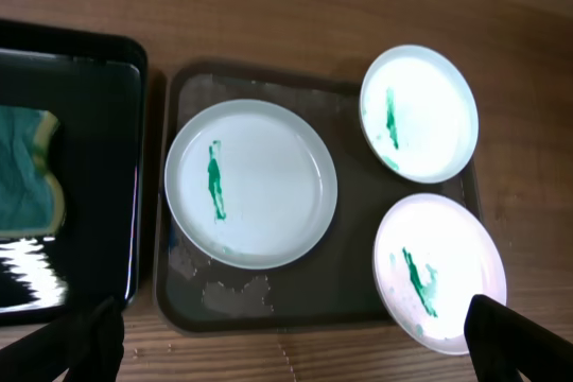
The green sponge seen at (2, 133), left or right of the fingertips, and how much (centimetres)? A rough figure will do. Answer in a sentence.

The sideways correction needed to align the end effector with the green sponge seen at (2, 133) is 25 cm to the left.

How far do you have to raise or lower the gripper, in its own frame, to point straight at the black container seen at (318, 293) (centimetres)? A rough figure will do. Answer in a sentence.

The up/down offset of the black container seen at (318, 293) from the tool axis, in the gripper's frame, is 19 cm down.

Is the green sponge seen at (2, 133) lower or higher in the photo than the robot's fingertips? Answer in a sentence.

The green sponge seen at (2, 133) is higher in the photo.

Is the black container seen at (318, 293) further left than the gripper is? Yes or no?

no

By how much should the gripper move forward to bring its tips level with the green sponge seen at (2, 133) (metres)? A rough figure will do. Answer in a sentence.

The along-axis distance from the fingertips to the green sponge seen at (2, 133) works out to 0.21 m.

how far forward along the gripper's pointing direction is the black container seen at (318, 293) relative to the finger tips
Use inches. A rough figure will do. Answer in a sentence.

In the pointing direction, the distance still to close between the jaws and the black container seen at (318, 293) is 9 in.

